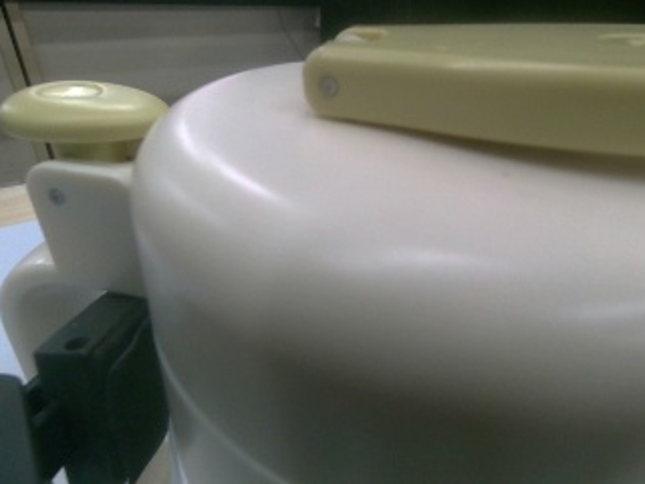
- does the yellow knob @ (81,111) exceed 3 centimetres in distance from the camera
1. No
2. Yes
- 2
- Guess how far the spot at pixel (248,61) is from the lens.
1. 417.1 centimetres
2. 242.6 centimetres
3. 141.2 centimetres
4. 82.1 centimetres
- 3
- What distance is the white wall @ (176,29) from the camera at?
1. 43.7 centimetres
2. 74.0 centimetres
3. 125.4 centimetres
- 3
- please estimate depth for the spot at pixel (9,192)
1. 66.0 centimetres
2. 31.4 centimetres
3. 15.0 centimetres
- 2
